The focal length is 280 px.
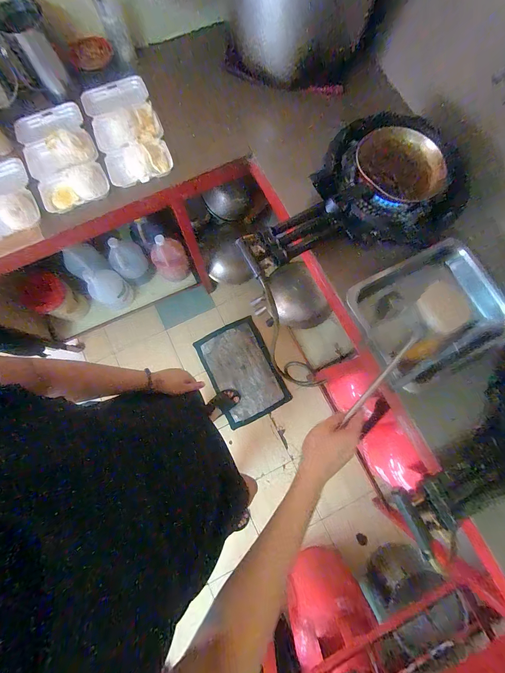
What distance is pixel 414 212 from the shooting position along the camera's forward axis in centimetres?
67.8

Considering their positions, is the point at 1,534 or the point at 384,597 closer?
the point at 1,534

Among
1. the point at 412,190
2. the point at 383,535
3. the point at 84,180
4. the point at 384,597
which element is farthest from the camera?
the point at 383,535

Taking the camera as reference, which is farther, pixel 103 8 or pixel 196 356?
pixel 196 356

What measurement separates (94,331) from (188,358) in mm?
514

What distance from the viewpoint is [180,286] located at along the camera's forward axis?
148.9 centimetres

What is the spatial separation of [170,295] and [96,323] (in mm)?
393

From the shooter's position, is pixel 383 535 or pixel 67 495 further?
pixel 383 535

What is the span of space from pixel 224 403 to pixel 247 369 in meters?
0.221

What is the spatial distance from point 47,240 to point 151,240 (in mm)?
494

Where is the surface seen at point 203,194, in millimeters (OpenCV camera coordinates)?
(-224, -649, 1289)

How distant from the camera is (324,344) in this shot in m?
1.425

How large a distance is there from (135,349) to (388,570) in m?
1.608

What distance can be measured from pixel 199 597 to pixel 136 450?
0.268 metres

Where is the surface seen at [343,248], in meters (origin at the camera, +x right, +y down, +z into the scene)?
(0.247, -0.238, 0.764)

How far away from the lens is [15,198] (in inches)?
29.06

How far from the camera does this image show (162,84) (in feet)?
3.362

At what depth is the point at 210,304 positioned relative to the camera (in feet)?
5.179

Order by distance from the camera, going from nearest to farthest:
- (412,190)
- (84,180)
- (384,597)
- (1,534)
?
1. (1,534)
2. (412,190)
3. (84,180)
4. (384,597)

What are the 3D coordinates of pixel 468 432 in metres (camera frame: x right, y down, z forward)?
(0.490, 0.218, 0.640)

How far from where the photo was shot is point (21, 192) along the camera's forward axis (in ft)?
2.535

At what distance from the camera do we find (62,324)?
133.6cm

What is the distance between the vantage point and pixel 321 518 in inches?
56.81
